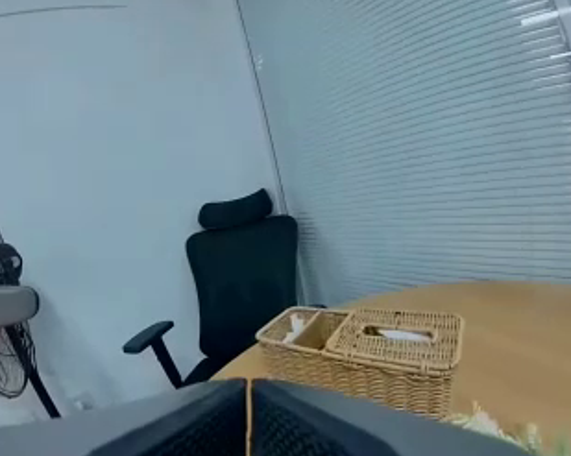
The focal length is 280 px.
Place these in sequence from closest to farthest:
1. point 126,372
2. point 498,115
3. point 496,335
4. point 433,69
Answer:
point 496,335 < point 498,115 < point 433,69 < point 126,372

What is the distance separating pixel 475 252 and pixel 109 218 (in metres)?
1.265

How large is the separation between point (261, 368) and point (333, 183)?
0.693 metres

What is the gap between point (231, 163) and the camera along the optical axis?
134.6 centimetres

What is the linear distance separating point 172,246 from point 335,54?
0.988 metres

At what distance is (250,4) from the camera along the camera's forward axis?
103.8 cm

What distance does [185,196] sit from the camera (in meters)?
1.203

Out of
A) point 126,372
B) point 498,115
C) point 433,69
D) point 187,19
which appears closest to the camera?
point 498,115

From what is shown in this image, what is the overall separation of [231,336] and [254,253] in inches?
14.01

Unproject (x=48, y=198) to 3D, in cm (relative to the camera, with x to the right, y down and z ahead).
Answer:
(-90.5, -12.2, 85.3)

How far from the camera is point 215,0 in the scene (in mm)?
1166

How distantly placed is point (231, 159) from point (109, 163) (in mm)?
574

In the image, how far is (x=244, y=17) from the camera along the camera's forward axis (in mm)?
1089

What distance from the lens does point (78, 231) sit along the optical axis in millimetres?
923

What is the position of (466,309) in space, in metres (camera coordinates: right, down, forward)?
(0.395, 0.171, 0.542)

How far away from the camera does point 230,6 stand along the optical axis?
1.102 metres

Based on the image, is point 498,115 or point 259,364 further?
point 498,115

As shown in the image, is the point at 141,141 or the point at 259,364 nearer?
the point at 259,364

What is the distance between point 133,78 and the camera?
1047 millimetres

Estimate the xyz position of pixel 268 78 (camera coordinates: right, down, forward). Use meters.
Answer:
(-0.061, -0.629, 1.091)

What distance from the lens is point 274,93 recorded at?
1.091m

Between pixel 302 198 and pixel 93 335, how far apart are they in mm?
1037

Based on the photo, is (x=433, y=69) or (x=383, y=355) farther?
(x=433, y=69)
